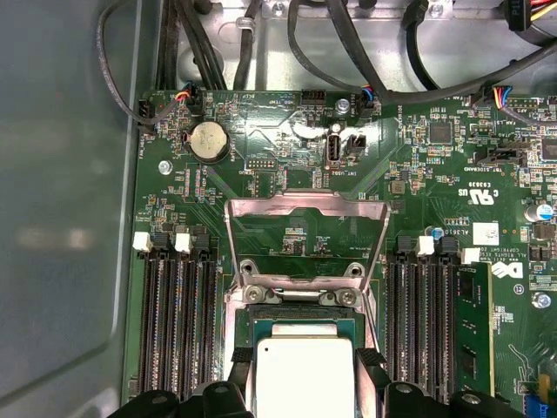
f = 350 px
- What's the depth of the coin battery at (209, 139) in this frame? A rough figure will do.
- 18 cm
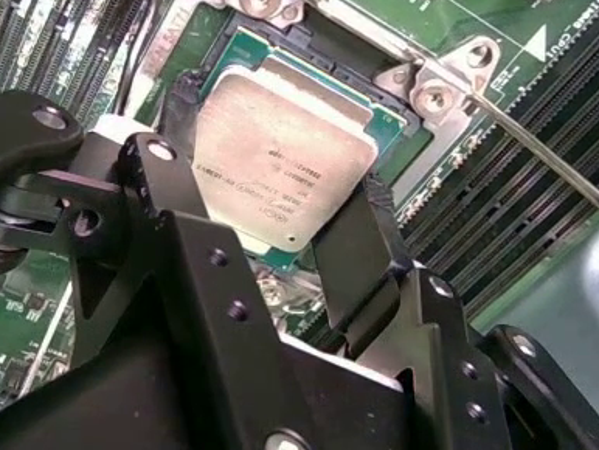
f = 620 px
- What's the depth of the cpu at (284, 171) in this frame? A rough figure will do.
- 15 cm
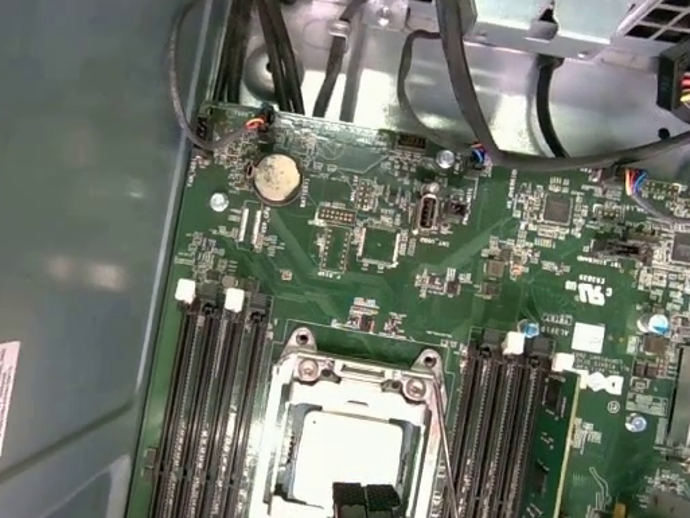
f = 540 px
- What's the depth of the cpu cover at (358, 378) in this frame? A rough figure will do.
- 22 cm
